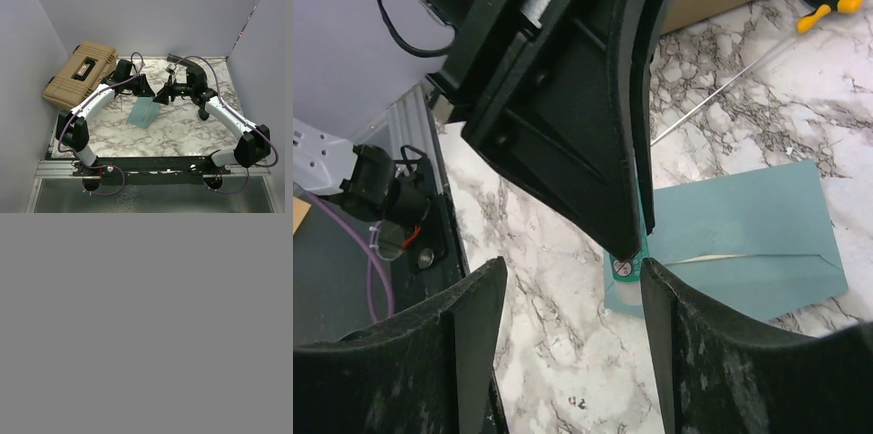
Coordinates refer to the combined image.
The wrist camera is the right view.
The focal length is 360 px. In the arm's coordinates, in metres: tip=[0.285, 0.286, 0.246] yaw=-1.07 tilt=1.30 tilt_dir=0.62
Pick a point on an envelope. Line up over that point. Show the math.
Envelope: at (746, 227)
Going straight down, the gripper lands at: (677, 324)
Gap right in the image ~ 0.077 m
Gap up in the image ~ 0.087 m
Image right, in the arm's axes = (cos(yaw), sin(yaw)) = (cos(-1.07), sin(-1.07)) = (0.480, -0.877)
Image up, in the arm's axes = (-sin(yaw), cos(yaw)) = (0.877, 0.480)
Move = gap right * image right + gap up * image up = 0.077 * (0.480, -0.877) + 0.087 * (0.877, 0.480) = (0.113, -0.026) m
New position = tip + move = (0.285, 0.286) + (0.113, -0.026) = (0.398, 0.260) m
Length of the move = sqrt(0.113**2 + (-0.026)**2) = 0.116 m
Lined up to begin with (within 0.02 m)? 0.116 >= 0.02, so no
